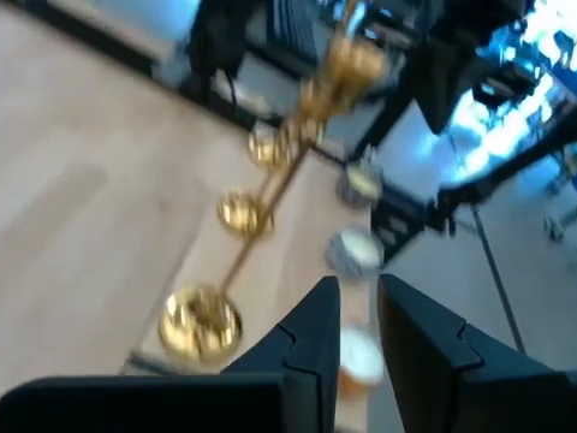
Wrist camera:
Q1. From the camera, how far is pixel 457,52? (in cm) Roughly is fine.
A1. 35 cm.

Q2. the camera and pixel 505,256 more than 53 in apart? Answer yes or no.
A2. Yes.

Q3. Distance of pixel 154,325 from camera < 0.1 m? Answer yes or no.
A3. No.

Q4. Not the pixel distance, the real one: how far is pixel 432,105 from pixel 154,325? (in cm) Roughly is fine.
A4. 31 cm.

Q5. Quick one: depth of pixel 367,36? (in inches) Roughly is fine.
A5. 14 in.

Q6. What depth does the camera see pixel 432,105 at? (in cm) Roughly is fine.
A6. 36 cm.

